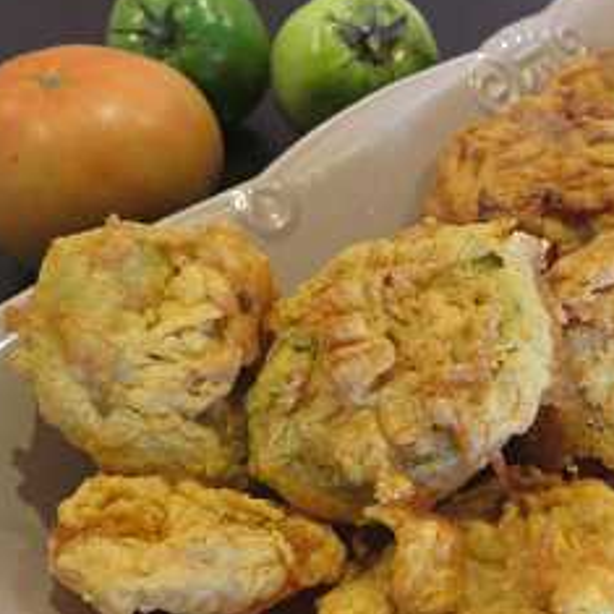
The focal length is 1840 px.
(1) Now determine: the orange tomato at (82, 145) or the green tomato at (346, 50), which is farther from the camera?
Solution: The green tomato, by depth.
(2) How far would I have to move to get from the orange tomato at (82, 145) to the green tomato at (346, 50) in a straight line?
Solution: Just about 11 cm.
